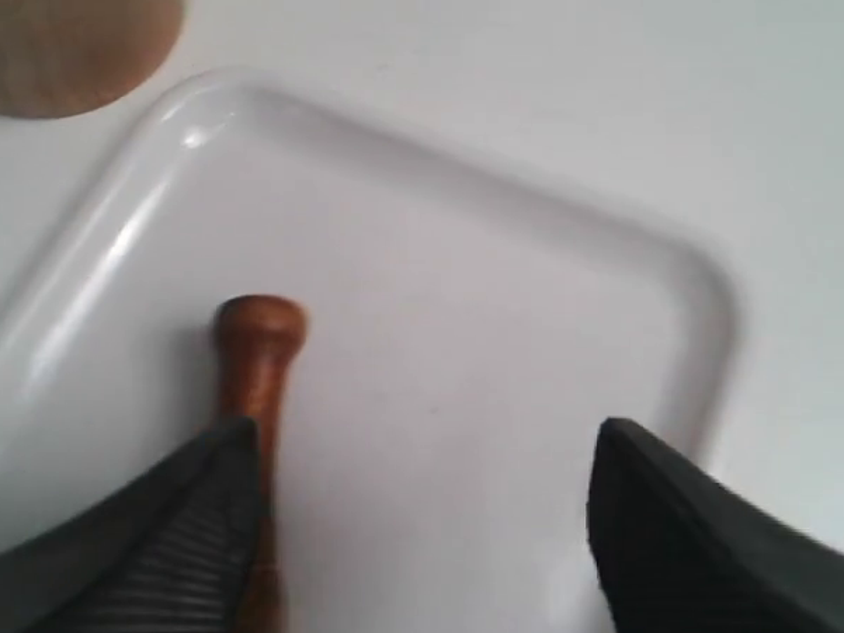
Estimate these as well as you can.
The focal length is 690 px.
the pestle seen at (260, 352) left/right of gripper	left
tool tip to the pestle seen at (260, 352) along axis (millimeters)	64
